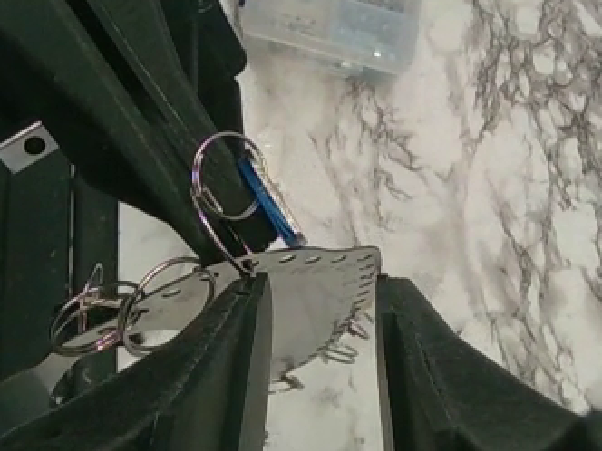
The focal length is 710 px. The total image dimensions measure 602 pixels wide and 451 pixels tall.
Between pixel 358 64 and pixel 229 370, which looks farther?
pixel 358 64

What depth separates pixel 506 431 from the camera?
0.07m

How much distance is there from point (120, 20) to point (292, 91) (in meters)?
0.41

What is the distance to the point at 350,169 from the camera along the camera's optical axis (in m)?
0.55

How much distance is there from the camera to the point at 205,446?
0.08 meters

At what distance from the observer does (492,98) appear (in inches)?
23.36

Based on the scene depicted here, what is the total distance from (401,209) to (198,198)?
16.04 inches

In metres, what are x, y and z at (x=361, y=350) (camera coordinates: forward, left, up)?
(0.512, -0.044, -0.089)

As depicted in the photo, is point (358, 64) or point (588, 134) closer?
point (358, 64)

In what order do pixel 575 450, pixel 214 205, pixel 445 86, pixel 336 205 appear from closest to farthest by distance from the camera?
pixel 575 450
pixel 214 205
pixel 336 205
pixel 445 86

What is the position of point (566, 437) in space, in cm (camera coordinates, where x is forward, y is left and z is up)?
(3.2, -1.2, -1.0)

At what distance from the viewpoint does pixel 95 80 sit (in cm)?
15.8

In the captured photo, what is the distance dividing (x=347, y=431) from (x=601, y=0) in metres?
0.46

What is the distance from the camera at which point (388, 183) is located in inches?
21.81

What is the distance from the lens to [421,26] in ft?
1.98

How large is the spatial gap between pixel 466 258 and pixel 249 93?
0.697 feet

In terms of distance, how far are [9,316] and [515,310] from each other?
1.185 ft

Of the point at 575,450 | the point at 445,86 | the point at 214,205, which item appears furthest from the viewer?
the point at 445,86

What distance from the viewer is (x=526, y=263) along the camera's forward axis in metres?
0.55

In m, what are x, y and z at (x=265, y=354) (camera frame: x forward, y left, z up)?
(0.133, 0.006, -0.024)

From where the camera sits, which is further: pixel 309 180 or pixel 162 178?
pixel 309 180

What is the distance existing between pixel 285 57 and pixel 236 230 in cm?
43.7

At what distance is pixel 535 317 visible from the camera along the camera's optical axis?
542 mm
